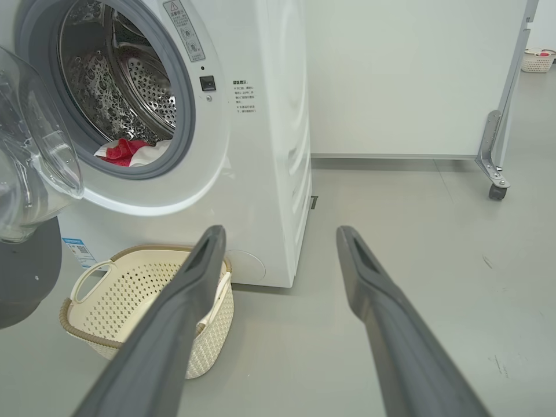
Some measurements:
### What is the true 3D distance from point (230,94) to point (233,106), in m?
0.016 meters.

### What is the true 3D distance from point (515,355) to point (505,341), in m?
0.027 meters.

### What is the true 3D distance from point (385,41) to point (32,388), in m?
1.191 meters.

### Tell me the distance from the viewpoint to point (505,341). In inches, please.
19.6 inches.

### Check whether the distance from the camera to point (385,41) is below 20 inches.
No.

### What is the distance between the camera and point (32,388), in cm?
49.2 centimeters.

